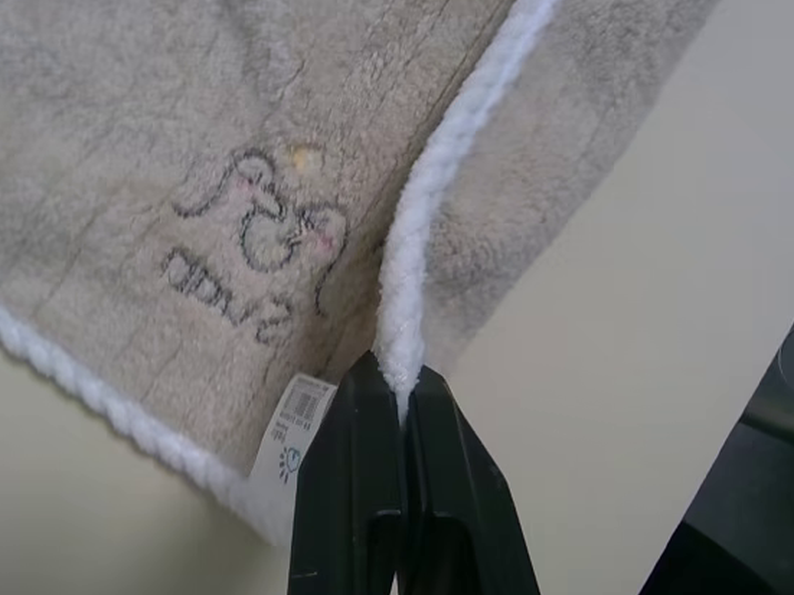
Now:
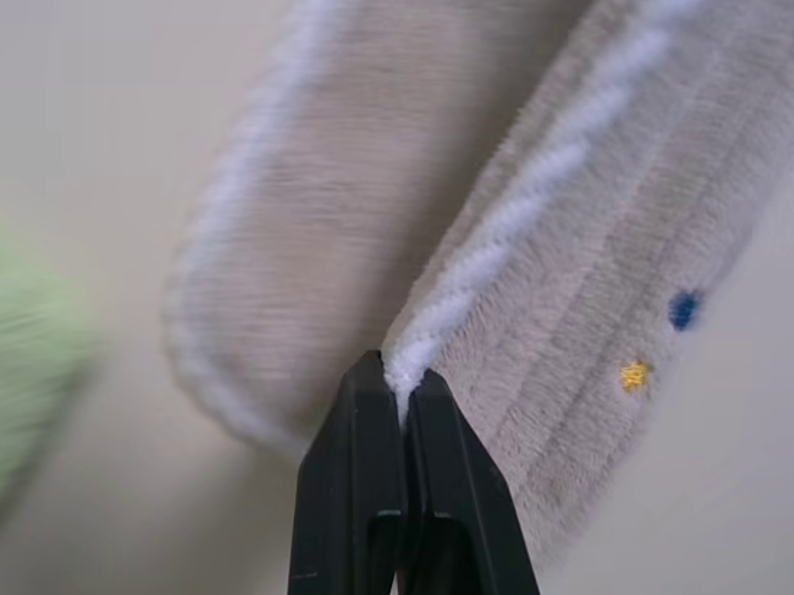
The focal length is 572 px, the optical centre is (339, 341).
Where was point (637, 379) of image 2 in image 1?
hidden
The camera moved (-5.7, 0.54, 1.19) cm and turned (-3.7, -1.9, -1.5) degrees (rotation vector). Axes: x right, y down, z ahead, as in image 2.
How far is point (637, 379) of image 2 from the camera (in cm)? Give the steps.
Same point in image 1: hidden, so can't triangulate
Estimated depth ≈ 16.8 cm
